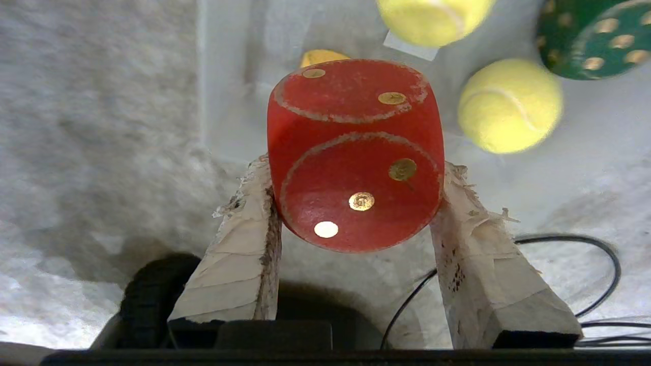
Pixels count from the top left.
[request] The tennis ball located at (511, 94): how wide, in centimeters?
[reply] Around 6.2 cm.
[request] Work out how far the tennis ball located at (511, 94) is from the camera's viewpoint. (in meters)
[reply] Around 0.207 m.
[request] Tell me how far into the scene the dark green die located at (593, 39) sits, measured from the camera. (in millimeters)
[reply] Around 174 mm.
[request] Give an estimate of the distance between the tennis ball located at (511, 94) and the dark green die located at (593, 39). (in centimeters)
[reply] Around 4.7 cm.
